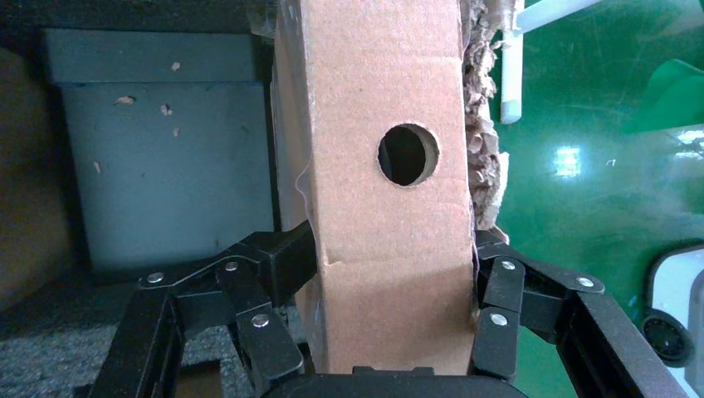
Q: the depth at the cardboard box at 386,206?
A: 113 mm.
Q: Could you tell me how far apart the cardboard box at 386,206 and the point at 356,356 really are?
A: 49 mm.
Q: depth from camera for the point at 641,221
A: 1285 mm.
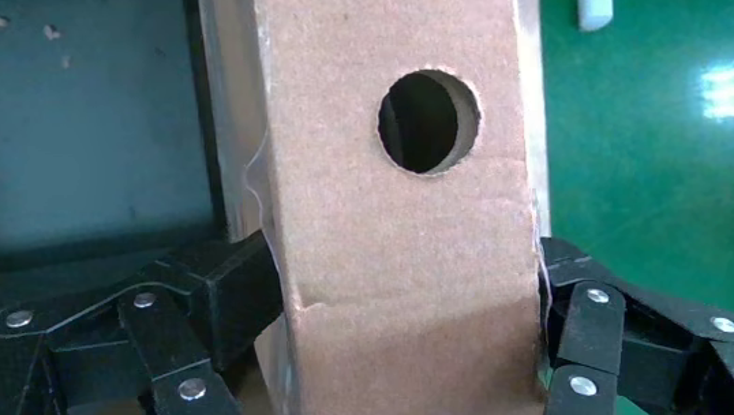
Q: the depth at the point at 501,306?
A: 121 mm.
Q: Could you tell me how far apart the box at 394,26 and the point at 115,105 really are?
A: 312 mm.
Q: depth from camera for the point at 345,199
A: 111 mm.
